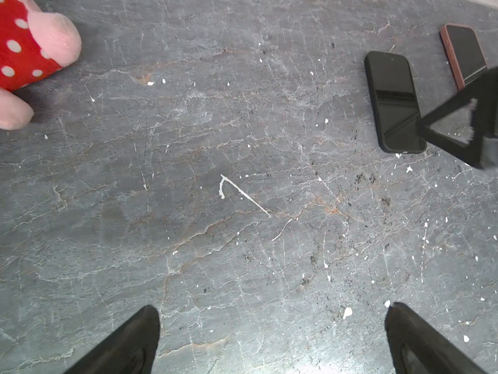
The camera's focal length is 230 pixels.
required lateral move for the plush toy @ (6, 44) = left
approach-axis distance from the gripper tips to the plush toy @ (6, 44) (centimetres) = 16.0
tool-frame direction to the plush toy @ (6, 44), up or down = up
